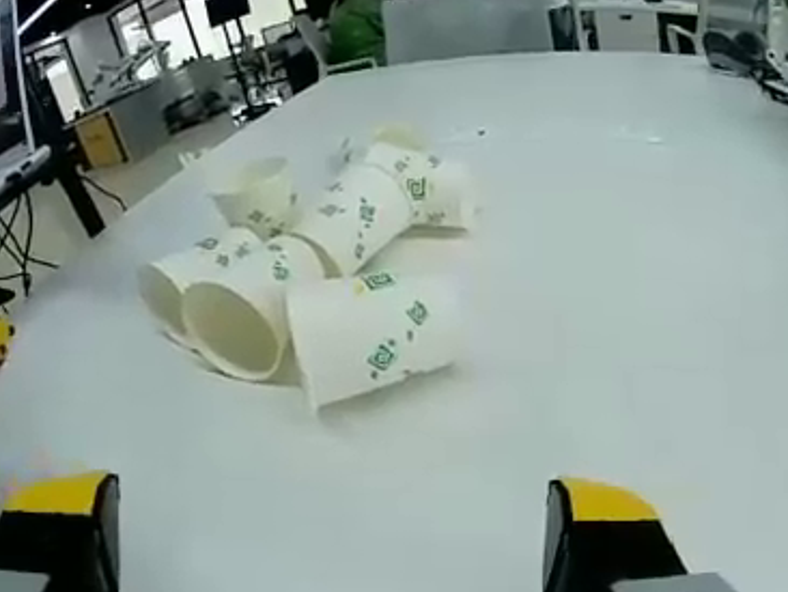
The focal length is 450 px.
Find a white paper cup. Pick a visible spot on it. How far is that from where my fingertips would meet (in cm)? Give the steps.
Where the fingertips would meet: pixel (367, 450), depth ≈ 12.8 cm
White paper cup: pixel (362, 207), depth ≈ 32.9 cm
Ahead = object depth - fingertip depth = 32.9 - 12.8 = 20.1 cm
Right of the fingertips ≈ 1.3 cm
Down from the fingertips ≈ -9.8 cm
Total distance = sqrt(ahead^2 + right^2 + down^2) = sqrt(20.1^2 + 1.3^2 + (-9.8)^2) = 22.4 cm
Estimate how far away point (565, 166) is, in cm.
41.3
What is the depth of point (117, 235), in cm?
59.1
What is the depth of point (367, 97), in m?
0.858
